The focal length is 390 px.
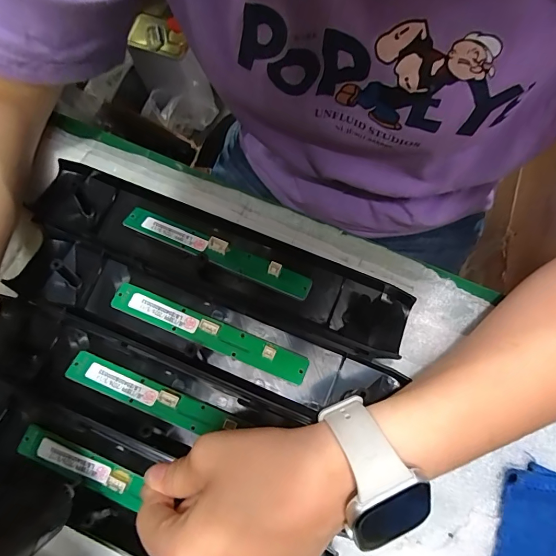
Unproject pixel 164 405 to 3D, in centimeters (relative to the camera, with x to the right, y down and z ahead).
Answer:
(-7.3, 8.2, 25.2)

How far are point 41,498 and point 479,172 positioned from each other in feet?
1.336

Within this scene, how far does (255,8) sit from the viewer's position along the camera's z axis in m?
0.216

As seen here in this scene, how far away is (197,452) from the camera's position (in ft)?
0.641

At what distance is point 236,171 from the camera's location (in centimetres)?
52.7

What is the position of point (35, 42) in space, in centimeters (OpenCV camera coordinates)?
(-14.2, -13.8, 22.9)

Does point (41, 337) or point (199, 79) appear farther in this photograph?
point (199, 79)

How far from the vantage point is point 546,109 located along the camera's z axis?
0.780 ft

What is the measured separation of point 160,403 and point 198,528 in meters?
0.096

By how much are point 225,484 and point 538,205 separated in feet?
2.548

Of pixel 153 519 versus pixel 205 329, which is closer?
pixel 153 519

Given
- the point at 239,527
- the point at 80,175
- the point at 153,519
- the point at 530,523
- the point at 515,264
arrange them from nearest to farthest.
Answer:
the point at 239,527 < the point at 153,519 < the point at 530,523 < the point at 80,175 < the point at 515,264

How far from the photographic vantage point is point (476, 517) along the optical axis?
0.244 meters

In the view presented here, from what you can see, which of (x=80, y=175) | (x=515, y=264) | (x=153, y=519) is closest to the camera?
(x=153, y=519)

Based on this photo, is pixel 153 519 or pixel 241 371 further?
pixel 241 371

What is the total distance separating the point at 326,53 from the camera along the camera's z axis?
23.3cm

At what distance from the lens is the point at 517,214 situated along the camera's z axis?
783 mm

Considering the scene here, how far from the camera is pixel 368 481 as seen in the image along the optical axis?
16.8 cm

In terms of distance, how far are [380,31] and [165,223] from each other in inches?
7.00

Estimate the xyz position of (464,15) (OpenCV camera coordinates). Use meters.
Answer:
(0.090, -0.128, 0.190)

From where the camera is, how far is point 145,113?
0.985m

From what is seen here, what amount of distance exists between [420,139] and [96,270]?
242 millimetres

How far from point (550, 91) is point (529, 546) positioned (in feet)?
0.888
